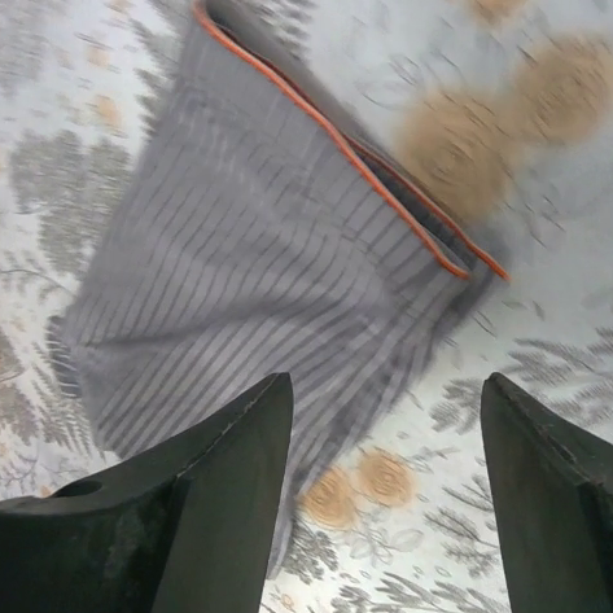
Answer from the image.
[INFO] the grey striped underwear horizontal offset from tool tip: 1.8 inches left
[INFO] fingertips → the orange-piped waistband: 5.2 inches
